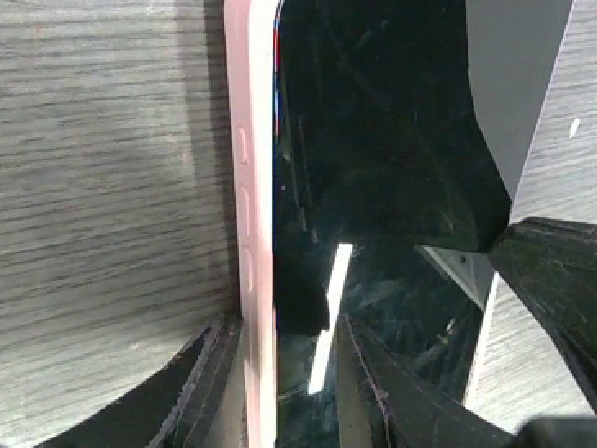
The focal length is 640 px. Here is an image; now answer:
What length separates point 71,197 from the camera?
116mm

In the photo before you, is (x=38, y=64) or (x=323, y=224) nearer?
(x=38, y=64)

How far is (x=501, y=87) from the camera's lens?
0.149m

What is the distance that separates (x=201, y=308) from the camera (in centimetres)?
14.4

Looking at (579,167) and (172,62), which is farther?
(579,167)

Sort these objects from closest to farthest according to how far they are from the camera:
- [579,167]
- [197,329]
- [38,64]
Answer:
[38,64] < [197,329] < [579,167]

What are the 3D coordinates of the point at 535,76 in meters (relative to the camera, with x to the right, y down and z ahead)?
(0.056, -0.035, 0.153)

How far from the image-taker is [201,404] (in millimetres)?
91

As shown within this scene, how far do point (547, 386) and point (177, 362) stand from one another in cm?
21.3

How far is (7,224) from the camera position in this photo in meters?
0.112

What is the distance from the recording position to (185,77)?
0.118m

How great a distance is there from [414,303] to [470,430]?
0.301 feet

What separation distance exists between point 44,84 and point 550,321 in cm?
13.3

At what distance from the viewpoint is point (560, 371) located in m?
0.272

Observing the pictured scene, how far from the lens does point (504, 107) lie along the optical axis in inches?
6.00

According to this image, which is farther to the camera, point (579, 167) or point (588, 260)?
point (579, 167)

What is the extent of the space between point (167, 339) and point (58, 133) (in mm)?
54

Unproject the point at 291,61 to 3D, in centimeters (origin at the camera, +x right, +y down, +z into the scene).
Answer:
(-0.1, -2.9, 11.6)

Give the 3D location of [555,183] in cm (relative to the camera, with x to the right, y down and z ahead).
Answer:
(8.1, -1.3, 20.3)

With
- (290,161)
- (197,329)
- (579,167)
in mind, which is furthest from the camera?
(579,167)

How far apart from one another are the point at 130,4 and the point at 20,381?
76 mm

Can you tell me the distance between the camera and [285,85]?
11.7 centimetres
